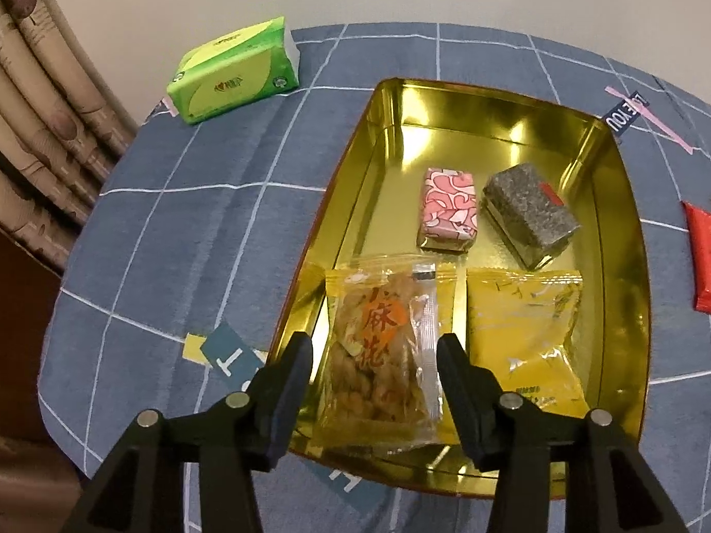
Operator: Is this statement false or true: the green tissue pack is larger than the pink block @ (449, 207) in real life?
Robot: True
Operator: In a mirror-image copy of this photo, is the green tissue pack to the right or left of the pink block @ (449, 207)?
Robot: Right
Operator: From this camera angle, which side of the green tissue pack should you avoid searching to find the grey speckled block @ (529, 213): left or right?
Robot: Left
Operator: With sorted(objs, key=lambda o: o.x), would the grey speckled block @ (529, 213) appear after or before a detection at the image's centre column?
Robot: After
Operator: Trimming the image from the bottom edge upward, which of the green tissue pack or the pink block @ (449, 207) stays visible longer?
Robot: The green tissue pack
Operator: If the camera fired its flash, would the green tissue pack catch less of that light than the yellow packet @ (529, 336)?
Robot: Yes
